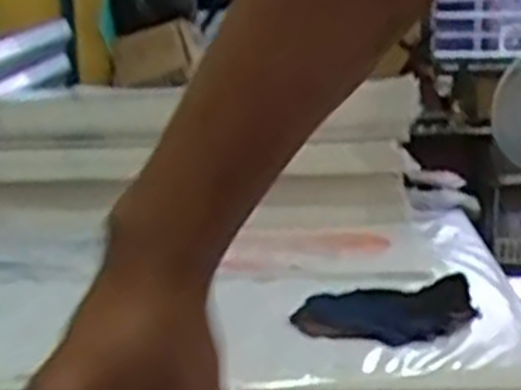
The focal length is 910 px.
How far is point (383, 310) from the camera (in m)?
0.98
